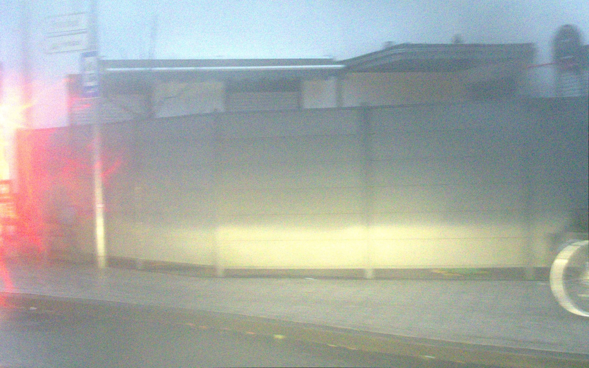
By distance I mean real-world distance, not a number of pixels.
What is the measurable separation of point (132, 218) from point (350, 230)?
353 centimetres

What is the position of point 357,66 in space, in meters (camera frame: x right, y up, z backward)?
(1.12, 1.96, -18.26)

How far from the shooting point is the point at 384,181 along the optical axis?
1199 cm

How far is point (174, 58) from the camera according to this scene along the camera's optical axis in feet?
57.0

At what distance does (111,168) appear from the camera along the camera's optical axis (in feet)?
46.2

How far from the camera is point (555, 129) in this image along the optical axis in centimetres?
1150

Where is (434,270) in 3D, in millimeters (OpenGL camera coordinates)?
(1637, -1038, -12090)

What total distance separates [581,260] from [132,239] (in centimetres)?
681

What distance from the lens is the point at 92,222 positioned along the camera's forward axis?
1504 centimetres

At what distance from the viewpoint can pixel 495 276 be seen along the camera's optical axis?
39.9 feet

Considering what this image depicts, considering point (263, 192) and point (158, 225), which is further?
point (158, 225)

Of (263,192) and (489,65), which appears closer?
(263,192)

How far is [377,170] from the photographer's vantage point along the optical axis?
39.3 ft

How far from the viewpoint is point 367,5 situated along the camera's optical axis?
18348 mm

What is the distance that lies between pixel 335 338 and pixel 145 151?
5.57m

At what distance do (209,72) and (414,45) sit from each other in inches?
157

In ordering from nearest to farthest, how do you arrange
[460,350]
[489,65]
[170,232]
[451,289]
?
[460,350] → [451,289] → [170,232] → [489,65]

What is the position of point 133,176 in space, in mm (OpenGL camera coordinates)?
(-2141, 55, -14177)

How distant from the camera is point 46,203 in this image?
1613 centimetres

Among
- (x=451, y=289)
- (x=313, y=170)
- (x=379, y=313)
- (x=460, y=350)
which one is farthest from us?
(x=313, y=170)

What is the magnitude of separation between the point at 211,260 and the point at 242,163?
1298 mm

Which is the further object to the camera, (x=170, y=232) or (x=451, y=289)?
(x=170, y=232)

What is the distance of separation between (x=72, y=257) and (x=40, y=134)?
2.13 m
